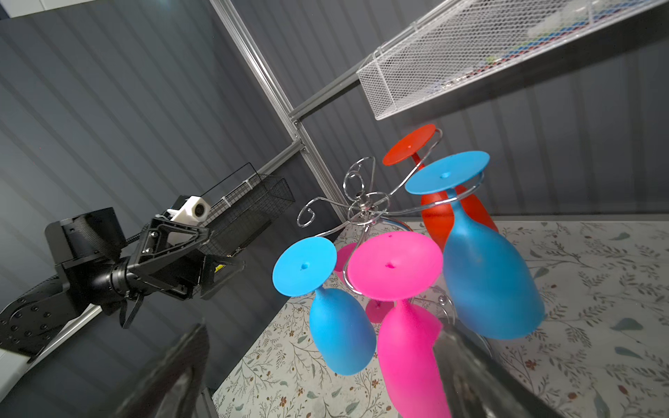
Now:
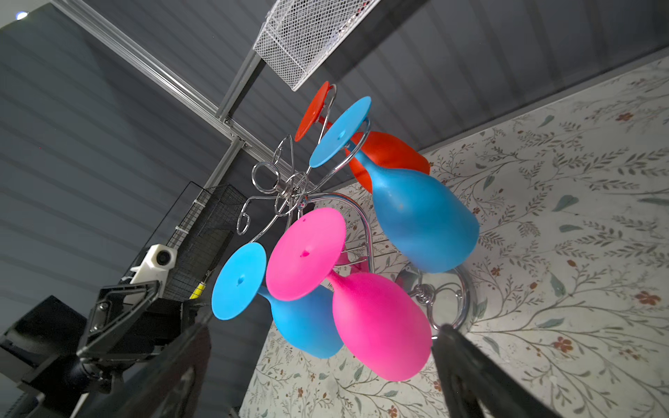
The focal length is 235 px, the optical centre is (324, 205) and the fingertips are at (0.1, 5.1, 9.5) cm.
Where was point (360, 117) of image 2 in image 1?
[475, 167]
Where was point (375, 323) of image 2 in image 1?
[426, 360]
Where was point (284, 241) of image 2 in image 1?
[366, 248]
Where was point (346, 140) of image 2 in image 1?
[458, 184]
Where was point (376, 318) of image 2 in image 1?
[428, 356]
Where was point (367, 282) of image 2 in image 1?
[428, 319]
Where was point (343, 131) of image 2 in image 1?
[446, 172]
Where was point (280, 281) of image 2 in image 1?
[364, 282]
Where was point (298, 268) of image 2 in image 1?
[382, 276]
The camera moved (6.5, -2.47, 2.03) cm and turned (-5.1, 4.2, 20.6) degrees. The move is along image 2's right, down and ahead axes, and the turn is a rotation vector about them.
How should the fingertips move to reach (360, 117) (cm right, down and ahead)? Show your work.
Match in image 1: (475, 167)
Lens distortion: small
Corrected for the turn = (475, 167) rotated by (5.1, -4.2, -20.6) degrees = (430, 100)
Disparity in x = 430 - 360 = 70 px
Pixels from centre = 430 - 324 = 106 px
Depth = (focal length * move right - pixels from centre * move ahead) / disparity = (235 * 6.5 - 106 * 2.03) / 70 = (1527.5 - 215.18) / 70 = 1312.32 / 70 = 18.7 cm
Right of the camera ~ 2.9 cm
Down from the camera ~ -6.5 cm
Offset = (right, down, depth) - fingertips = (2.9, -6.5, 18.7) - (0.1, 5.1, 9.5) = (2.8, -11.6, 9.2) cm
Is that point where the fingertips would close? no
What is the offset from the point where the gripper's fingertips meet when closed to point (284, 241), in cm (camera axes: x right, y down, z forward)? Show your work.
Match in image 1: (366, 248)
Lens distortion: small
Corrected for the turn = (366, 248) rotated by (5.1, -4.2, -20.6) degrees = (357, 213)
Disparity in x = 357 - 284 = 73 px
Pixels from centre = 357 - 324 = 33 px
Depth = (focal length * move right - pixels from centre * move ahead) / disparity = (235 * 6.5 - 33 * 2.03) / 73 = (1527.5 - 66.99) / 73 = 1460.51 / 73 = 20.0 cm
Right of the camera ~ -3.4 cm
Down from the camera ~ 2.9 cm
Offset = (right, down, depth) - fingertips = (-3.4, 2.9, 20.0) - (0.1, 5.1, 9.5) = (-3.5, -2.2, 10.5) cm
Is that point where the fingertips would close? no
